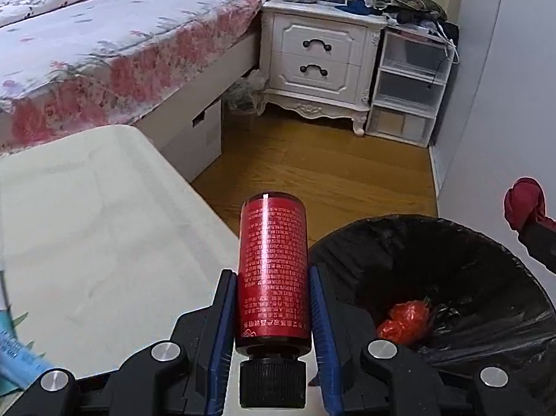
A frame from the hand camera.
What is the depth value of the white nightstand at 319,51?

approximately 1524 mm

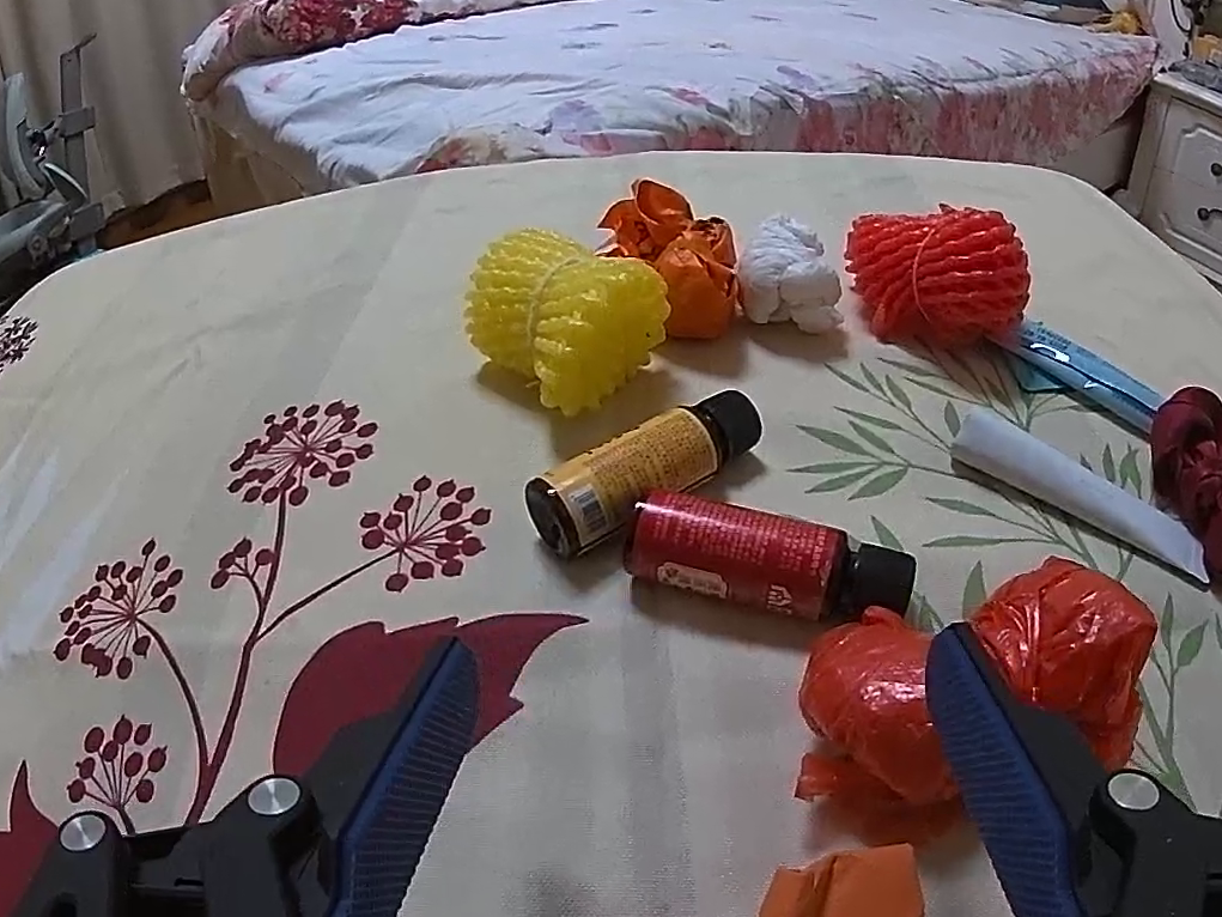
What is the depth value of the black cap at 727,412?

approximately 214 mm

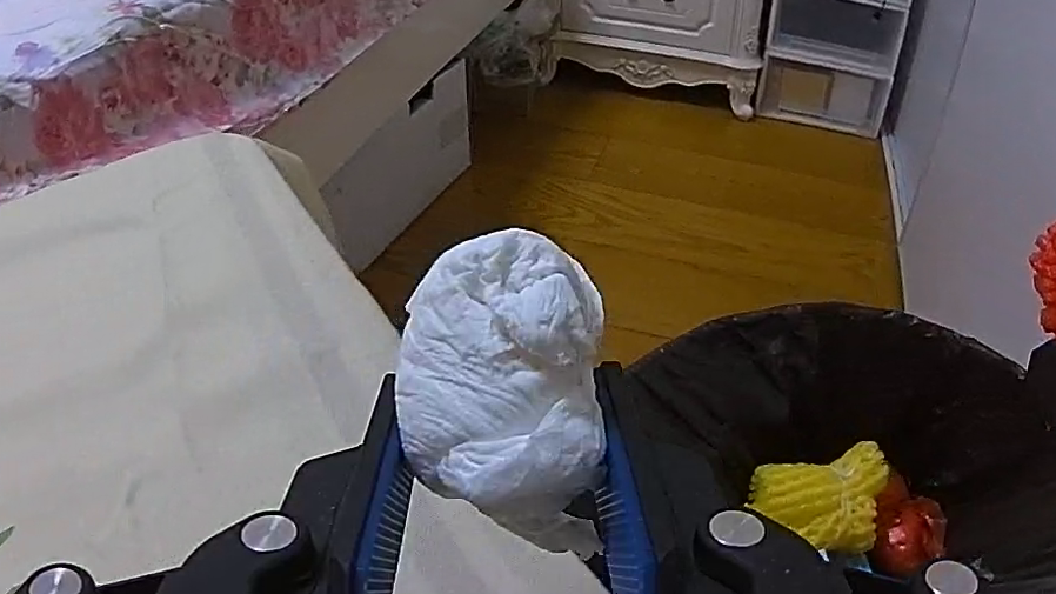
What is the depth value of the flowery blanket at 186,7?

approximately 667 mm

